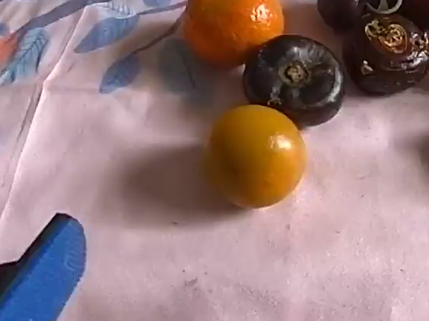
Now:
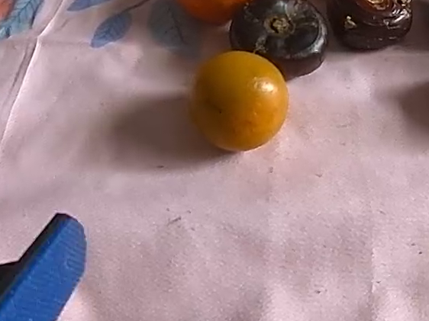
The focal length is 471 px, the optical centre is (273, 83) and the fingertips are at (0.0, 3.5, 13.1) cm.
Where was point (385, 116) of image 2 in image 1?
[405, 166]
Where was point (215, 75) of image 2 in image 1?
[230, 133]
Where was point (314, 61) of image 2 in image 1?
[330, 109]
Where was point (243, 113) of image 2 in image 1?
[260, 175]
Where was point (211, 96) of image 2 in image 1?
[227, 157]
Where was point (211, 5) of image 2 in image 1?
[224, 50]
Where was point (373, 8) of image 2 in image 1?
[391, 51]
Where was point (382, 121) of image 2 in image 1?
[402, 172]
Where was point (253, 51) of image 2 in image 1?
[268, 103]
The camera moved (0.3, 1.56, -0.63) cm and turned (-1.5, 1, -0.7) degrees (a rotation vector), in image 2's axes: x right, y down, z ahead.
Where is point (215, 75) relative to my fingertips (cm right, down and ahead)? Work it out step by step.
Same point in image 1: (230, 133)
Lens distortion: small
With the camera's turn undone = (230, 133) rotated by (1.5, -1, 0.7) degrees = (221, 120)
Parallax in y = 120 − 75 = 45 px
Pixels from centre = 120 − 83 = 37 px
Depth = (focal length × move down − pixels from centre × move ahead) ÷ parallax = (471 × 1.56 − 37 × (-0.63)) ÷ 45 = (734.76 − (-23.31)) ÷ 45 = 758.07 ÷ 45 = 16.8 cm
Right of the camera = (x − centre x) × depth ÷ focal length = (215 − 273) × 16.8 ÷ 471 = -2.1 cm
Down from the camera = (y − centre y) × depth ÷ focal length = (75 − 83) × 16.8 ÷ 471 = -0.3 cm
From the fingertips = (right, down, depth) − fingertips = (-2.1, -0.3, 16.8) − (0.0, 3.5, 13.1) = (-2.1, -3.8, 3.7) cm
Between the fingers? no
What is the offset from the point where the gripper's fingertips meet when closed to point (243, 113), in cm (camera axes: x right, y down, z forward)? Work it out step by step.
Same point in image 1: (260, 175)
Lens distortion: small
With the camera's turn undone = (260, 175) rotated by (1.5, -1, 0.7) degrees = (251, 162)
Parallax in y = 162 − 113 = 49 px
Pixels from centre = 162 − 83 = 79 px
Depth = (focal length × move down − pixels from centre × move ahead) ÷ parallax = (471 × 1.56 − 79 × (-0.63)) ÷ 49 = (734.76 − (-49.77)) ÷ 49 = 784.53 ÷ 49 = 16.0 cm
Right of the camera = (x − centre x) × depth ÷ focal length = (243 − 273) × 16.0 ÷ 471 = -1.0 cm
Down from the camera = (y − centre y) × depth ÷ focal length = (113 − 83) × 16.0 ÷ 471 = 1.0 cm
From the fingertips = (right, down, depth) − fingertips = (-1.0, 1.0, 16.0) − (0.0, 3.5, 13.1) = (-1.0, -2.5, 2.9) cm
Between the fingers? no
